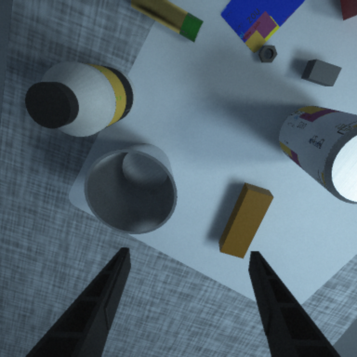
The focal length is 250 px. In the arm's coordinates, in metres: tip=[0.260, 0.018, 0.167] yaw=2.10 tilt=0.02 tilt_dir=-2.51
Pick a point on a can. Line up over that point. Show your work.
Can: at (348, 152)
Spot straight below the gripper: (193, 154)
Offset right in the image ≈ 0.113 m
Offset up in the image ≈ 0.038 m
Image right, in the arm's axes = (cos(yaw), sin(yaw)) = (cos(2.10), sin(2.10)) = (-0.505, 0.863)
Image up, in the arm's axes = (-sin(yaw), cos(yaw)) = (-0.863, -0.505)
Move = offset right × image right + offset up × image up = 0.113 × (-0.505, 0.863) + 0.038 × (-0.863, -0.505) = (-0.090, 0.078) m
Goal = tip + move = (0.260, 0.018) + (-0.090, 0.078) = (0.170, 0.096) m
Length of the move = √((-0.090)² + 0.078²) = 0.119 m
Lined up before moving (within 0.02 m)? 0.119 ≥ 0.02, so no
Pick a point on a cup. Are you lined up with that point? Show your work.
Cup: at (132, 189)
Spot straight below the gripper: (193, 154)
Offset right in the image ≈ -0.077 m
Offset up in the image ≈ -0.045 m
Image right, in the arm's axes = (cos(yaw), sin(yaw)) = (cos(2.10), sin(2.10)) = (-0.505, 0.863)
Image up, in the arm's axes = (-sin(yaw), cos(yaw)) = (-0.863, -0.505)
Move = offset right × image right + offset up × image up = -0.077 × (-0.505, 0.863) + (-0.045) × (-0.863, -0.505) = (0.078, -0.044) m
Goal = tip + move = (0.260, 0.018) + (0.078, -0.044) = (0.338, -0.026) m
Length of the move = √(0.078² + (-0.044)²) = 0.090 m
Lined up (within 0.02 m)? 0.090 ≥ 0.02, so no
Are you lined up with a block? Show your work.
Block: at (245, 220)
Spot straight below the gripper: (193, 154)
Offset right in the image ≈ 0.067 m
Offset up in the image ≈ -0.078 m
Image right, in the arm's axes = (cos(yaw), sin(yaw)) = (cos(2.10), sin(2.10)) = (-0.505, 0.863)
Image up, in the arm's axes = (-sin(yaw), cos(yaw)) = (-0.863, -0.505)
Move = offset right × image right + offset up × image up = 0.067 × (-0.505, 0.863) + (-0.078) × (-0.863, -0.505) = (0.033, 0.097) m
Goal = tip + move = (0.260, 0.018) + (0.033, 0.097) = (0.293, 0.115) m
Length of the move = √(0.033² + 0.097²) = 0.102 m
Lined up (within 0.02 m)? 0.102 ≥ 0.02, so no
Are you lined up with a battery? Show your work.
Battery: at (170, 16)
Spot straight below the gripper: (193, 154)
Offset right in the image ≈ -0.026 m
Offset up in the image ≈ 0.142 m
Image right, in the arm's axes = (cos(yaw), sin(yaw)) = (cos(2.10), sin(2.10)) = (-0.505, 0.863)
Image up, in the arm's axes = (-sin(yaw), cos(yaw)) = (-0.863, -0.505)
Move = offset right × image right + offset up × image up = -0.026 × (-0.505, 0.863) + 0.142 × (-0.863, -0.505) = (-0.109, -0.094) m
Goal = tip + move = (0.260, 0.018) + (-0.109, -0.094) = (0.151, -0.076) m
Length of the move = √((-0.109)² + (-0.094)²) = 0.144 m
Lined up (within 0.02 m)? 0.144 ≥ 0.02, so no
